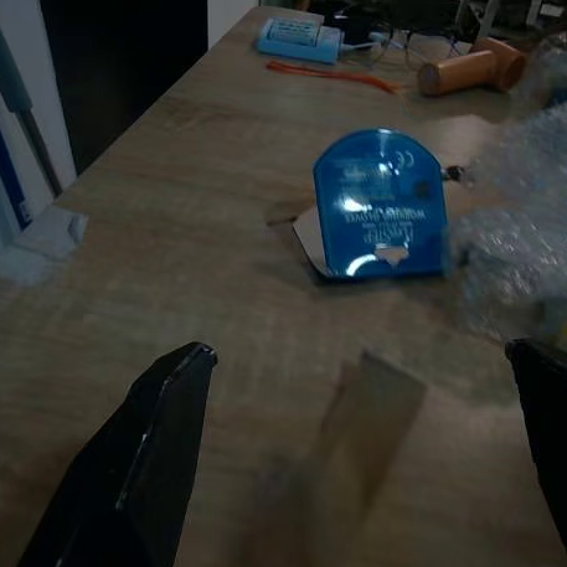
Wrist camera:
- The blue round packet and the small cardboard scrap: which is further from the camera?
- The blue round packet.
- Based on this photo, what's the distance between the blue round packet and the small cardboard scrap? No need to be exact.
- 11cm.
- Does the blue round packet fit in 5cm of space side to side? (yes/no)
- No.
